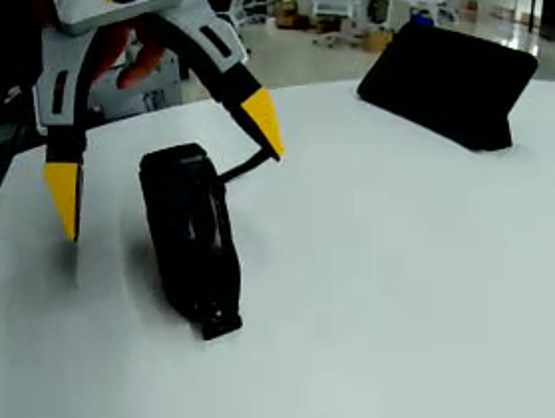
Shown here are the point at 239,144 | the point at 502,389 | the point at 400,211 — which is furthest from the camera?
the point at 239,144

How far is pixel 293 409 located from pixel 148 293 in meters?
0.131

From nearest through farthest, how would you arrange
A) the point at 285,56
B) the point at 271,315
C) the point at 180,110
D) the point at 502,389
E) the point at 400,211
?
the point at 502,389 → the point at 271,315 → the point at 400,211 → the point at 180,110 → the point at 285,56

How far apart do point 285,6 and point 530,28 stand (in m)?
3.337

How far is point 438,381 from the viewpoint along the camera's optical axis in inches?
7.67

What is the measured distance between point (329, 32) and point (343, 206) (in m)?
4.526

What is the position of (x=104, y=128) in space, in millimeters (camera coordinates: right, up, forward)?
(-249, 123, 571)

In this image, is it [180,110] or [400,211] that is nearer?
[400,211]

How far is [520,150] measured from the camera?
1.407ft

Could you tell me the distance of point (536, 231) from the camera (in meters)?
0.297

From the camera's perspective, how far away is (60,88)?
23.2cm

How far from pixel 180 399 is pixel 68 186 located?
14.7cm

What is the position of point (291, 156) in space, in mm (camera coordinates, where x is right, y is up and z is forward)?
(14, 53, 425)

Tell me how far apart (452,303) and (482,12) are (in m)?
6.143

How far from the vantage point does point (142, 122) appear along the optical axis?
0.574 m

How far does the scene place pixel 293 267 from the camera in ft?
0.913

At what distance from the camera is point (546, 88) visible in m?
0.693

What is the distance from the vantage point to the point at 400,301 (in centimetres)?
24.4

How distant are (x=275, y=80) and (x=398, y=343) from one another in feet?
10.191

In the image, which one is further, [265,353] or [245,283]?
[245,283]

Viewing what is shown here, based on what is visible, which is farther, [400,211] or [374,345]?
[400,211]

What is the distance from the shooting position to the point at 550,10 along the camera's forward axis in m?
4.634

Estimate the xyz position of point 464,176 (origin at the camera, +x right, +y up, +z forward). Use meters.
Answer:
(0.175, 0.035, 0.370)
